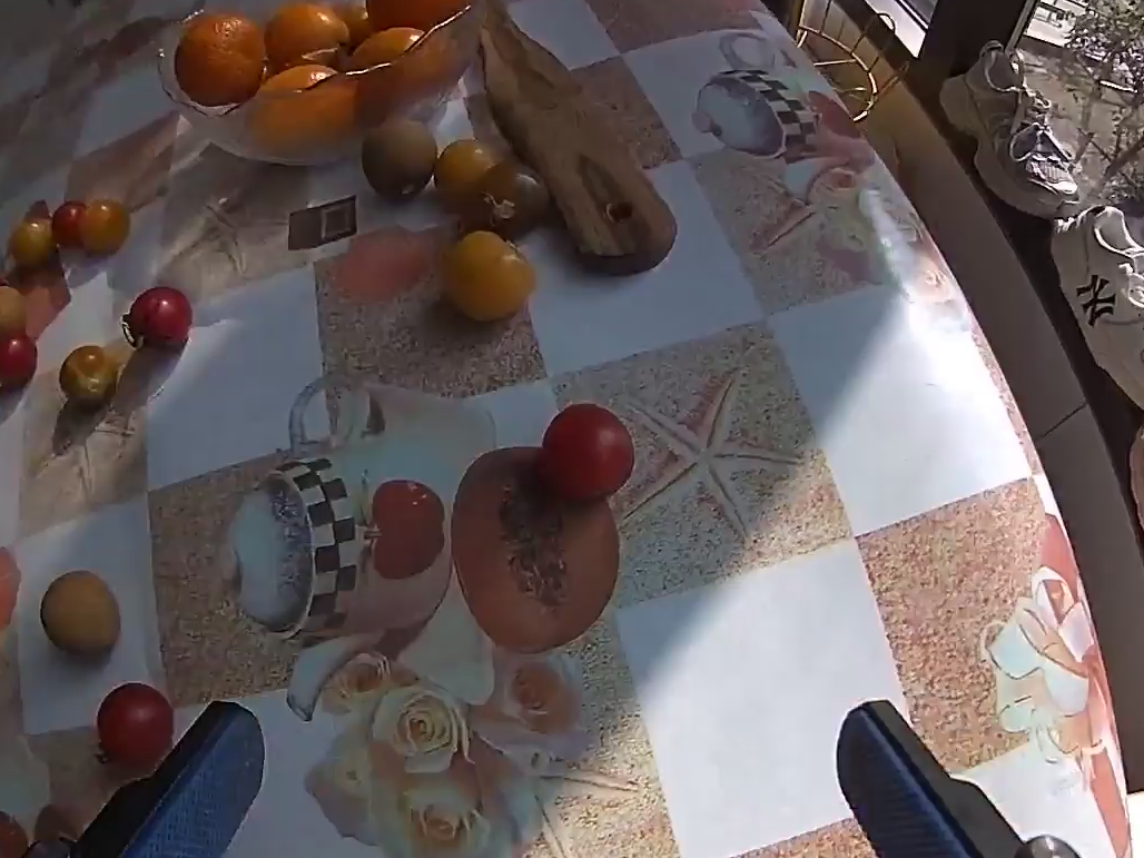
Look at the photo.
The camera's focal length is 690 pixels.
For a loop over y counting down from height-1 in top-left-origin pixel coordinates, which is reached first, the tan round fruit @ column 78, row 610 or the red tomato @ column 585, row 450?
a) the tan round fruit b) the red tomato
a)
Dragging the mouse pointer from the tan round fruit @ column 78, row 610 to the red tomato @ column 585, row 450 in this image, which way would it move, left or right?
a) right b) left
a)
Sweeping your eyes across this photo in one direction, from which side, left or right, should you start so that the tan round fruit @ column 78, row 610 is seen before the red tomato @ column 585, row 450?
a) left b) right
a)
